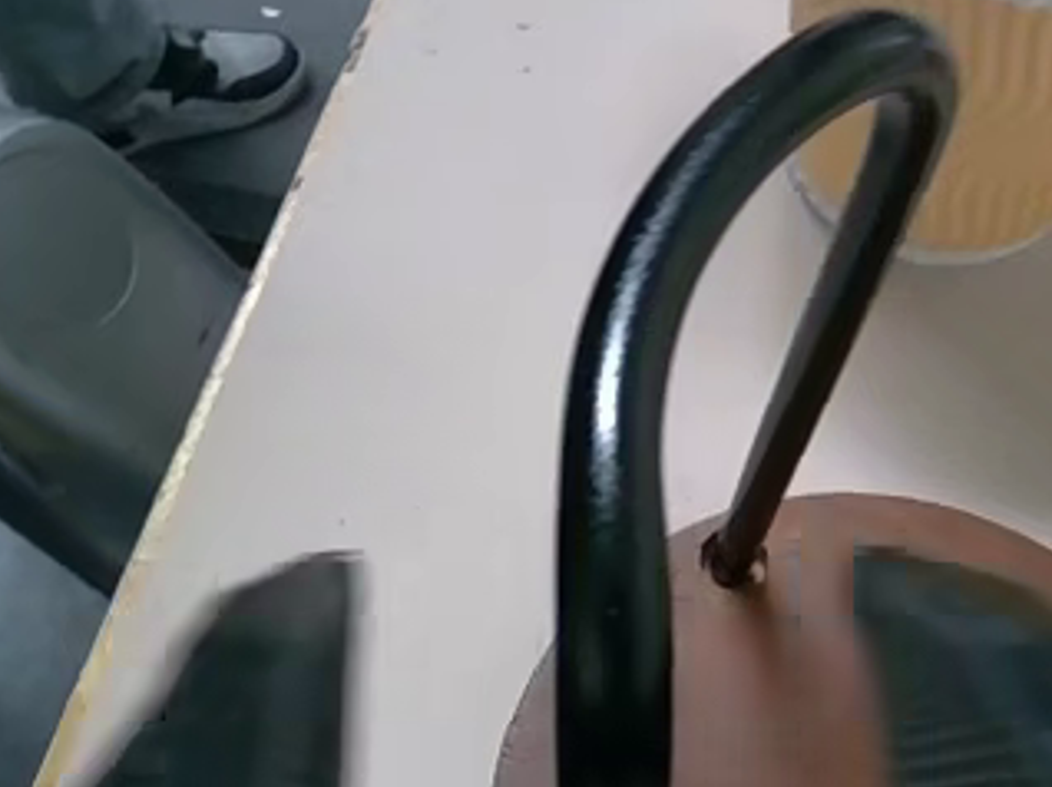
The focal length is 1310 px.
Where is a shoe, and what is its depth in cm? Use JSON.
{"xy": [213, 84], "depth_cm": 120.7}
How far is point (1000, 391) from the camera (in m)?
0.215
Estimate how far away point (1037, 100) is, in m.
0.182
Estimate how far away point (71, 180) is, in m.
0.392
